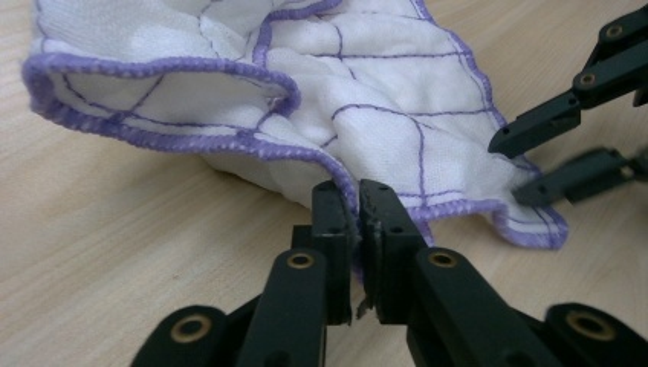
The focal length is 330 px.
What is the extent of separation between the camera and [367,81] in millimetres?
169

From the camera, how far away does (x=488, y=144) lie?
171 millimetres

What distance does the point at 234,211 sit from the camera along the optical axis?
13.1 centimetres

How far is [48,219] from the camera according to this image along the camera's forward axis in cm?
11.6

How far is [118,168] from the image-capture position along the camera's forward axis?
13.1 cm

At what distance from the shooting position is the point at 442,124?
171 mm

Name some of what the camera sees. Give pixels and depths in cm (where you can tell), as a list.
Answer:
- white checked cloth (382, 92)
- pale wooden table (115, 253): 11.5 cm

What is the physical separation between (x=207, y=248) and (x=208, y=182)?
0.092 feet

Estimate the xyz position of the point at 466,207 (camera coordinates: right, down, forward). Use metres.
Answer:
(0.045, 0.007, 0.104)

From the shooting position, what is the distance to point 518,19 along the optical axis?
0.261 metres

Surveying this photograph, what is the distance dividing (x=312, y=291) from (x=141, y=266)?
3.24 inches

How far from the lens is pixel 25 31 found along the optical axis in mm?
156

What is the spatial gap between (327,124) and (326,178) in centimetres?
2.7

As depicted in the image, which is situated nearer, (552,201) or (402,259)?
(402,259)

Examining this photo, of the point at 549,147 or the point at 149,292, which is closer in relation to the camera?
the point at 149,292

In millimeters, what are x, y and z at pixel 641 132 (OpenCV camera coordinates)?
(207, -34, 215)

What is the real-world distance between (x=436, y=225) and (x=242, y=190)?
8.6 cm

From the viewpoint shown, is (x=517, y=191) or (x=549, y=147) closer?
(x=517, y=191)
